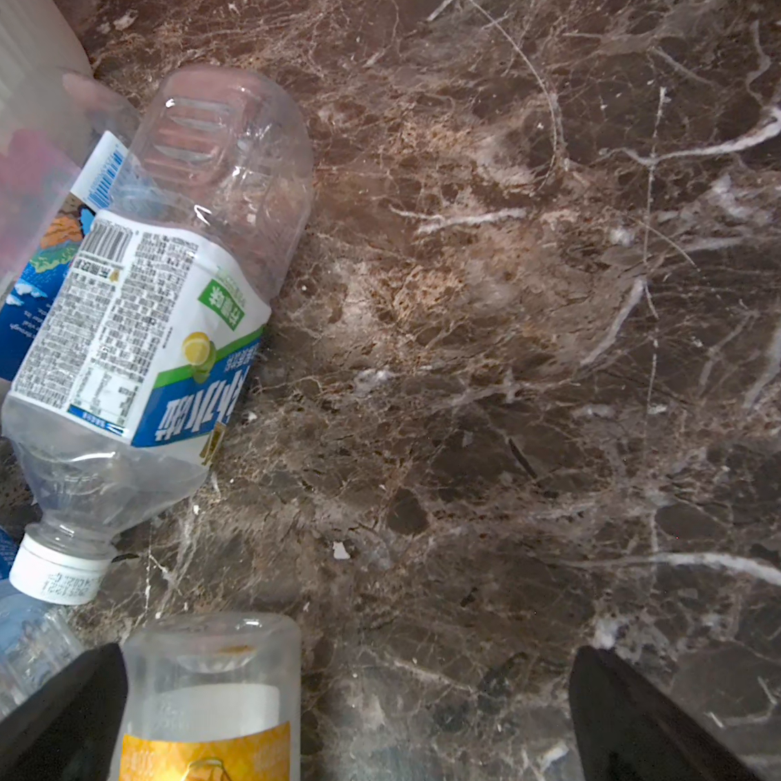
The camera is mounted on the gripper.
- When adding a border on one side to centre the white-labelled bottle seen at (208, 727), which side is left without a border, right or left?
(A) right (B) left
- A
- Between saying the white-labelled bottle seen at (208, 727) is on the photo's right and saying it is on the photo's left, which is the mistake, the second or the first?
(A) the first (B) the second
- A
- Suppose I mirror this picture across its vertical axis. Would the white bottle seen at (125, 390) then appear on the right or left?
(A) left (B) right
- B
